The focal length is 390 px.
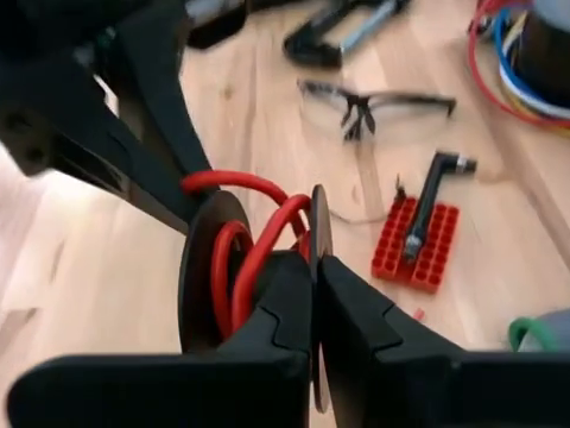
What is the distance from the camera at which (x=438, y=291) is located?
0.844ft

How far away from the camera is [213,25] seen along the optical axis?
0.188m

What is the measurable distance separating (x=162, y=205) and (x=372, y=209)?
20.6 cm

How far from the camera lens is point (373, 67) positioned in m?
0.397

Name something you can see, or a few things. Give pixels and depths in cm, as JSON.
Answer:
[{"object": "spool", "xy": [208, 279], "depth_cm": 11.6}]

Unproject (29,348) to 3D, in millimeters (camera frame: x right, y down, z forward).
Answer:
(-194, 102, 283)

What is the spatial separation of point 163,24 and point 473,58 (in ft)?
1.062

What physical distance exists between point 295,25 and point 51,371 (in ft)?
1.636

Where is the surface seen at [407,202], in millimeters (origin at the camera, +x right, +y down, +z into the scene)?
(90, -8, 284)

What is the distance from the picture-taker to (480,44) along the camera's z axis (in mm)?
383

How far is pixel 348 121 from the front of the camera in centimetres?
35.4

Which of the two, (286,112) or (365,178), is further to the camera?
(286,112)

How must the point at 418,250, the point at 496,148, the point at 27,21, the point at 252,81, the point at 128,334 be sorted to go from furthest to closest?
the point at 252,81 > the point at 496,148 > the point at 128,334 > the point at 418,250 > the point at 27,21

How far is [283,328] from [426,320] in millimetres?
210

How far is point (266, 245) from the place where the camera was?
0.112m

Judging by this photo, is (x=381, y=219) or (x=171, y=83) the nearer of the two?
(x=171, y=83)

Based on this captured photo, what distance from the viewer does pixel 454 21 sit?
1.363ft

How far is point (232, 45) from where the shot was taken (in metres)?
0.466
